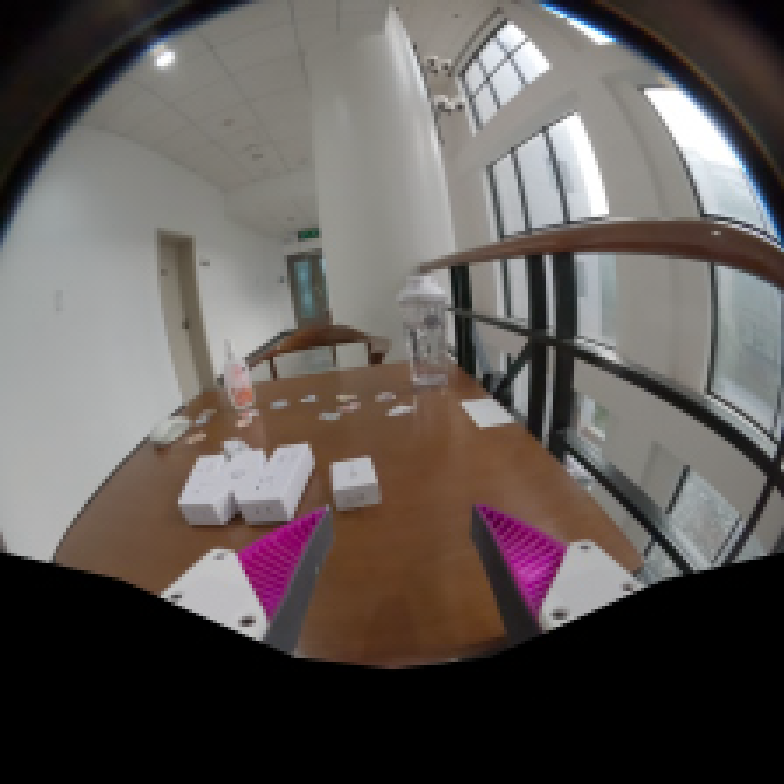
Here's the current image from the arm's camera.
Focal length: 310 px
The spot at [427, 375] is 3.2 centimetres above the table.
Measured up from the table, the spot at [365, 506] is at 0.0 centimetres.
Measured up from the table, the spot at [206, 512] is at 2.1 centimetres.
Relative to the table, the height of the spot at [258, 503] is 3.0 centimetres.
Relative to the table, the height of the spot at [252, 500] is 3.3 centimetres.
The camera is 20.7 centimetres above the table.
